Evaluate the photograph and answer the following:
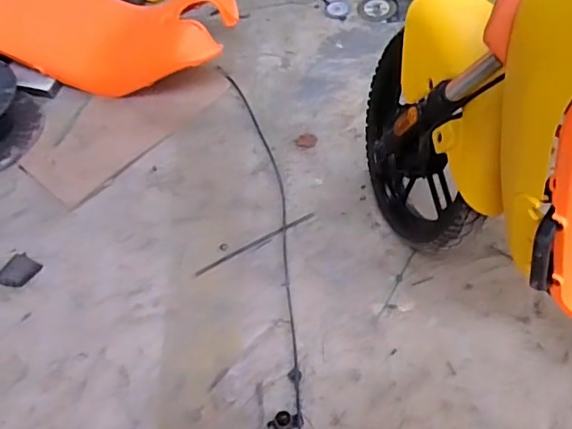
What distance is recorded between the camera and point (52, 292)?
109.9 cm

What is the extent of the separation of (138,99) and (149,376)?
735 millimetres

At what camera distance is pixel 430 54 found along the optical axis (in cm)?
78.3

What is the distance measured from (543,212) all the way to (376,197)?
547mm

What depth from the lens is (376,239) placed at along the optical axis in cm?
107.1

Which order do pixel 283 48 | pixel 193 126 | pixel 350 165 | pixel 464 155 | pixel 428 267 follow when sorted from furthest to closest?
pixel 283 48 > pixel 193 126 > pixel 350 165 > pixel 428 267 > pixel 464 155

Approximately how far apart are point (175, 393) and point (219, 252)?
31.2 centimetres

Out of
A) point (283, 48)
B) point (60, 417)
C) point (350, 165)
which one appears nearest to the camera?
point (60, 417)

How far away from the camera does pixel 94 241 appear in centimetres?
117.0

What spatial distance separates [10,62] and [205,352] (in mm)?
971

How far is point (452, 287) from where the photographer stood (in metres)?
0.993

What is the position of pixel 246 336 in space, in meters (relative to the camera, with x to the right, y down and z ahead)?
(-0.074, 0.235, 0.960)

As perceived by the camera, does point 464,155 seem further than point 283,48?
No

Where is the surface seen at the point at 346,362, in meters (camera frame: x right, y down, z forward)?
(0.113, 0.277, 0.919)

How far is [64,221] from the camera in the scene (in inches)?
47.97

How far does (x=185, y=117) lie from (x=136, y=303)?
50.5cm

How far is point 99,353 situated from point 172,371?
153mm

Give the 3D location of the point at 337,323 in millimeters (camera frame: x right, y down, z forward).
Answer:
(101, 213, 967)

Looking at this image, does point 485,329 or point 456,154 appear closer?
point 456,154

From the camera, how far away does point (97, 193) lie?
1.251m

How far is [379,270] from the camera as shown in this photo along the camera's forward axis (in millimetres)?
1023

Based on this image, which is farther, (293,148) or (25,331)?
(293,148)

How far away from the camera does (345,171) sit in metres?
1.184
